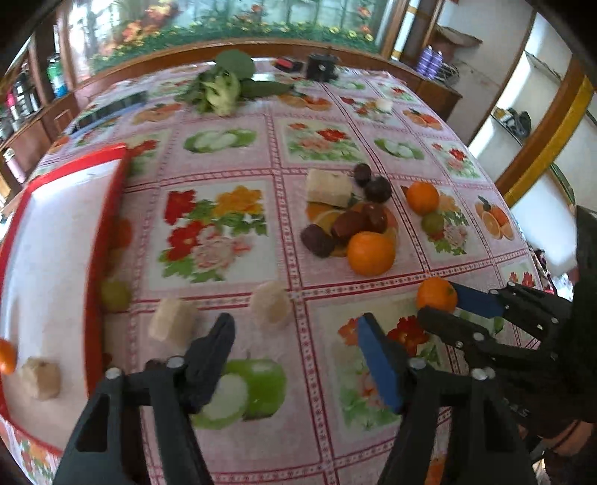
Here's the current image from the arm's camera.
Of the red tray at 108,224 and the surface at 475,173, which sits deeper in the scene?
The surface at 475,173

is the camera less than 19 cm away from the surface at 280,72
Nope

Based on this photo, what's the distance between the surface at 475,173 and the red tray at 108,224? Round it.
50 cm

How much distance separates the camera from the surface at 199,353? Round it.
8 cm

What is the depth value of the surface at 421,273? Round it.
18 cm

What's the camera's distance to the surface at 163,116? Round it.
25 cm

